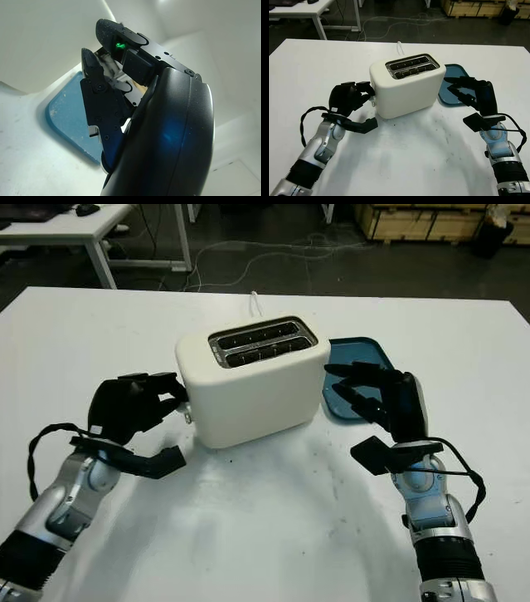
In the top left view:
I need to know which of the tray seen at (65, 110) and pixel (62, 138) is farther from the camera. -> The tray seen at (65, 110).
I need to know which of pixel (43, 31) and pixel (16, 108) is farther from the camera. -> Pixel (16, 108).
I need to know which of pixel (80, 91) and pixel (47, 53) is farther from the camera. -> Pixel (80, 91).
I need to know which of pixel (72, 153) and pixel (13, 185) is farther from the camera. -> Pixel (72, 153).
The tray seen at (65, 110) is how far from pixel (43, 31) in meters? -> Approximately 0.141 metres.
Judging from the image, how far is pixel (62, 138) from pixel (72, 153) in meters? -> Approximately 0.031 metres.
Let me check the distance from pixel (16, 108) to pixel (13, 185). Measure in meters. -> Approximately 0.092 metres.
